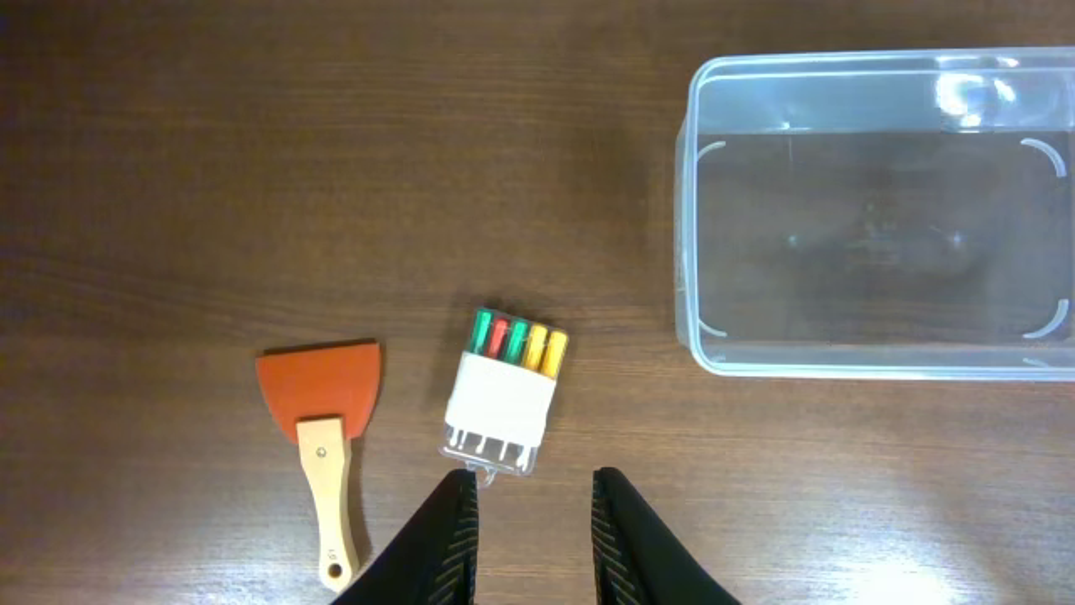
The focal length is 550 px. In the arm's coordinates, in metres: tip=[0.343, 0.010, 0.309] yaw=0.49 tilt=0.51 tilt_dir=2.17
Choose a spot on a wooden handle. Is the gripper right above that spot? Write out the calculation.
Wooden handle: pixel (323, 444)
Where the gripper would land: (560, 371)
Error right in the picture ≈ -0.177 m
Error up in the picture ≈ -0.058 m
Picture right, in the arm's axes = (cos(yaw), sin(yaw)) = (cos(0.49), sin(0.49)) = (0.882, 0.471)
Picture up, in the arm's axes = (-sin(yaw), cos(yaw)) = (-0.471, 0.882)
Move = error right × picture right + error up × picture up = -0.177 × (0.882, 0.471) + (-0.058) × (-0.471, 0.882) = (-0.129, -0.135) m
New position = tip + move = (0.343, 0.010) + (-0.129, -0.135) = (0.214, -0.125) m
Distance to move = √((-0.129)² + (-0.135)²) = 0.187 m
Lined up (within 0.02 m)? 0.187 ≥ 0.02, so no
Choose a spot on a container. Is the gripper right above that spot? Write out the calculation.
Container: pixel (875, 162)
Where the gripper would land: (560, 371)
Error right in the picture ≈ 0.235 m
Error up in the picture ≈ 0.159 m
Picture right, in the arm's axes = (cos(yaw), sin(yaw)) = (cos(0.49), sin(0.49)) = (0.882, 0.471)
Picture up, in the arm's axes = (-sin(yaw), cos(yaw)) = (-0.471, 0.882)
Move = error right × picture right + error up × picture up = 0.235 × (0.882, 0.471) + 0.159 × (-0.471, 0.882) = (0.132, 0.251) m
New position = tip + move = (0.343, 0.010) + (0.132, 0.251) = (0.475, 0.261) m
Distance to move = √(0.132² + 0.251²) = 0.284 m
Lined up (within 0.02 m)? 0.284 ≥ 0.02, so no
